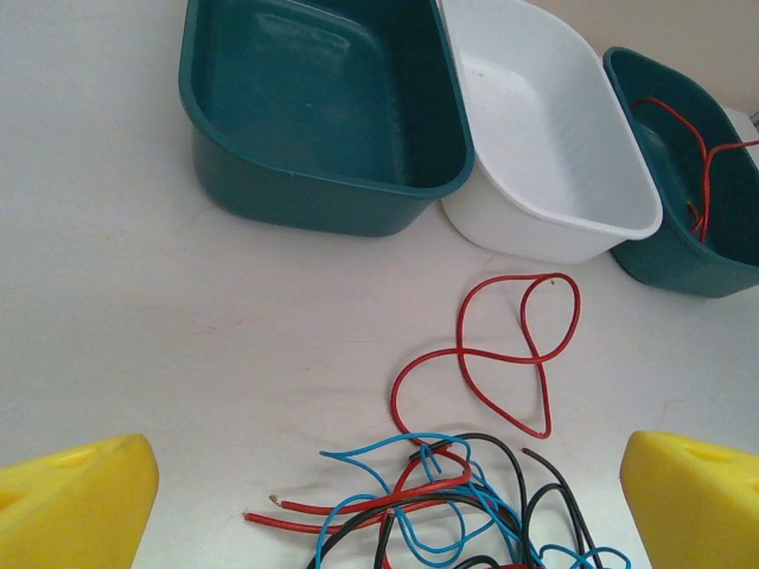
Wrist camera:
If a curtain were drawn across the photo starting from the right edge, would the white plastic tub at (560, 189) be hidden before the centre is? yes
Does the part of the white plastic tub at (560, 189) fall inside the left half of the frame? no
